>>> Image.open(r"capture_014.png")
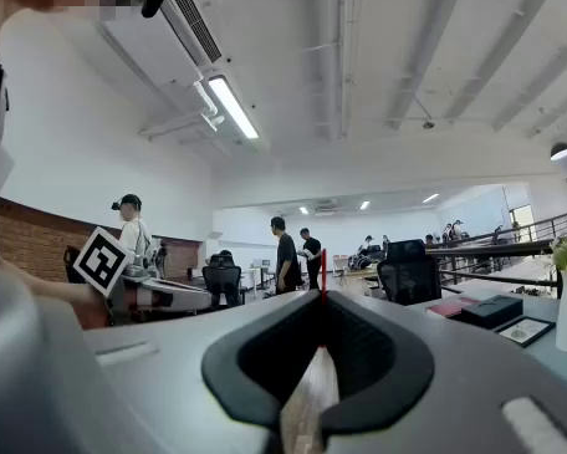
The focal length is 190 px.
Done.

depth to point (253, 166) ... 3.97 m
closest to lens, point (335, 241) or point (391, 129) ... Point (391, 129)
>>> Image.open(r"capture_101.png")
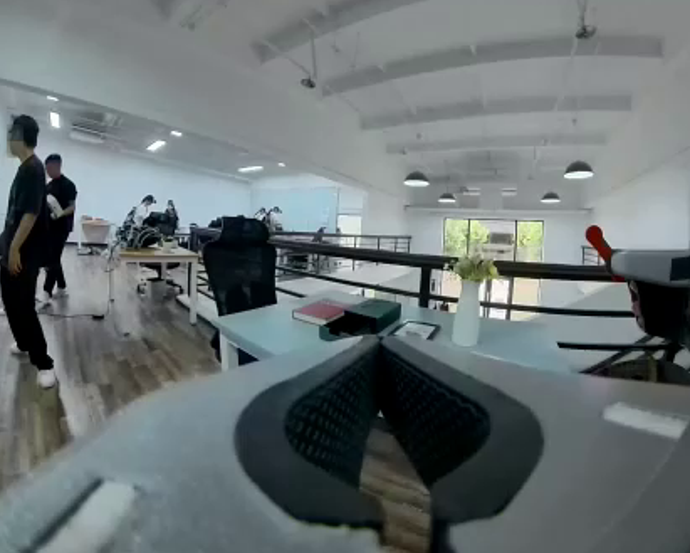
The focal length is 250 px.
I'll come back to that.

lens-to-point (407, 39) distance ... 2.37 m
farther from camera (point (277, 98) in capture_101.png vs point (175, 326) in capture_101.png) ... Point (277, 98) in capture_101.png
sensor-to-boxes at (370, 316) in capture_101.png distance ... 0.97 m
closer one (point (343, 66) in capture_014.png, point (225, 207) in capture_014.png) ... Point (343, 66) in capture_014.png
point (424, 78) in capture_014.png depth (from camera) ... 1.92 m
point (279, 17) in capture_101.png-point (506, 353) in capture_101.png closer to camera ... Point (506, 353) in capture_101.png
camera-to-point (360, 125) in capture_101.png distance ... 5.08 m
